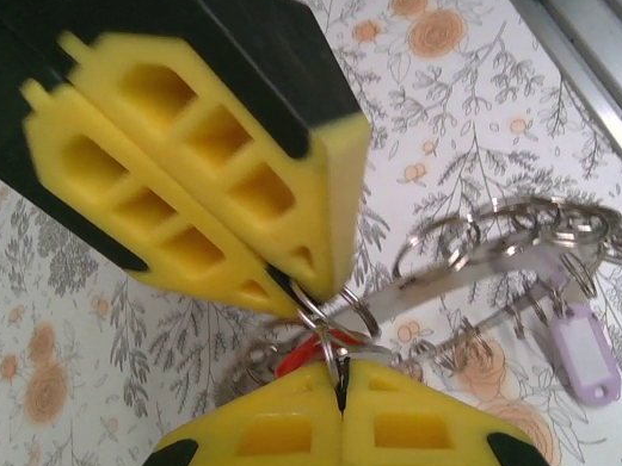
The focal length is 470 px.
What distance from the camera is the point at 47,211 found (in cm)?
8.8

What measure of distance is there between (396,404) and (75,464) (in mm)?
350

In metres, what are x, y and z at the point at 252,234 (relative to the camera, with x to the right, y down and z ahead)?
(-0.011, 0.000, 0.086)

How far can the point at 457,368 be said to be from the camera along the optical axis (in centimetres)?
24.7

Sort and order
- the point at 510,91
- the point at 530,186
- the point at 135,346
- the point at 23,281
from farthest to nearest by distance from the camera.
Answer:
the point at 23,281
the point at 135,346
the point at 510,91
the point at 530,186

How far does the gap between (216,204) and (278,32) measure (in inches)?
1.31

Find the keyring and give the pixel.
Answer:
(586, 229)

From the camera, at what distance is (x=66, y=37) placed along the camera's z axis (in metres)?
0.069

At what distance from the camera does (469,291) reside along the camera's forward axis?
25.6 cm

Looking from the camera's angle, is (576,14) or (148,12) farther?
(576,14)

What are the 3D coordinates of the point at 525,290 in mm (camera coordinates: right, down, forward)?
(114, 30, 242)

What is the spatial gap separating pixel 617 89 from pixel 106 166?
0.278 metres

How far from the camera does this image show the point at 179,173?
0.081 metres

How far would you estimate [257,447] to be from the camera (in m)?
0.072

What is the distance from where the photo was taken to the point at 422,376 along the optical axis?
25.4 centimetres

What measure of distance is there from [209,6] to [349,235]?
51 millimetres

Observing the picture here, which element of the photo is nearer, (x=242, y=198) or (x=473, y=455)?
(x=473, y=455)

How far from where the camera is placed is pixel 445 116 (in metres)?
0.294
